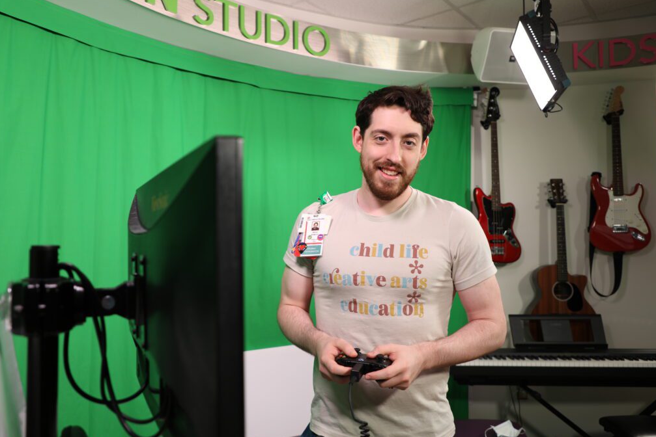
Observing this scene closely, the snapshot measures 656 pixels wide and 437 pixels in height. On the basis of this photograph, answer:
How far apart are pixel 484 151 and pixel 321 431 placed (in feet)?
9.71

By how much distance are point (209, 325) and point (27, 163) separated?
2222 mm

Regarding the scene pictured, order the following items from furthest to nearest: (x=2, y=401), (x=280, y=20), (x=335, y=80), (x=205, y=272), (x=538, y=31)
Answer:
(x=335, y=80) → (x=280, y=20) → (x=538, y=31) → (x=2, y=401) → (x=205, y=272)

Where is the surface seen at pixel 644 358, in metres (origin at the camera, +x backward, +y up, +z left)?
(-2.96, -0.86, -1.95)

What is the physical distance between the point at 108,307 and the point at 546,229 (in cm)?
360

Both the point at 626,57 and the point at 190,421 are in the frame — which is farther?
the point at 626,57

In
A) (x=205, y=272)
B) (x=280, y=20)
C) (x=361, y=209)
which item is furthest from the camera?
(x=280, y=20)

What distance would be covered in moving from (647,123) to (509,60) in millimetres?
1290

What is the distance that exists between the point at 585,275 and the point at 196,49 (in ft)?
10.4

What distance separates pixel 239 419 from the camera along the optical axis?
0.40 metres

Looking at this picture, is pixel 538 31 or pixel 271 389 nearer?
pixel 538 31

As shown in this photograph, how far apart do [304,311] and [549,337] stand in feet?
7.70

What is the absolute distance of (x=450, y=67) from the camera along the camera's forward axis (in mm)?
3417

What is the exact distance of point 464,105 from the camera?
3749mm

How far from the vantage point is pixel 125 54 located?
8.53ft

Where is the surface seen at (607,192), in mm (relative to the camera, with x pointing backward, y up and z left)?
(-3461, 185, -2012)

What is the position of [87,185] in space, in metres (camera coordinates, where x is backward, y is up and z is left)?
(-2.44, 0.17, 1.22)

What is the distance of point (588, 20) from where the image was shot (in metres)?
3.54

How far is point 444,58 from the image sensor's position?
341cm

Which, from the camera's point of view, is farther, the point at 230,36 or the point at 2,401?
the point at 230,36

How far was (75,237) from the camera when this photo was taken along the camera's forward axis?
7.80 feet

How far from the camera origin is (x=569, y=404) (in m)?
3.55

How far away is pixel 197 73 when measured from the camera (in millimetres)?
2957
